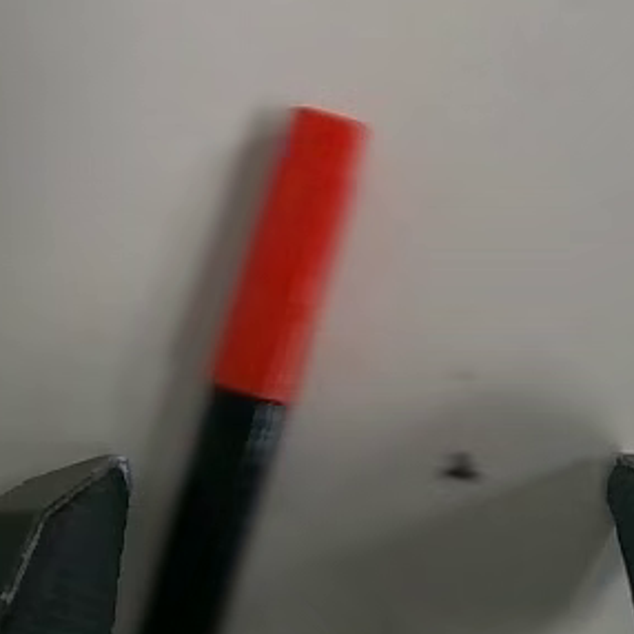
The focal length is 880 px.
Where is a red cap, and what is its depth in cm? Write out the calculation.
Position in the image: (264, 344)
Opposite edges: (250, 395), (330, 114)
Span in pixels = √((330 - 250)² + (395 - 114)²) = 292 px
Actual span ≈ 3.4 cm
Distance from the camera = focal length · actual span / span in pixels = 880 · 3.4 / 292 = 10.2 cm
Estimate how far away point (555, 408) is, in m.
0.108
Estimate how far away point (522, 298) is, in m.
0.107
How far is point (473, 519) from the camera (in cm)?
11.0
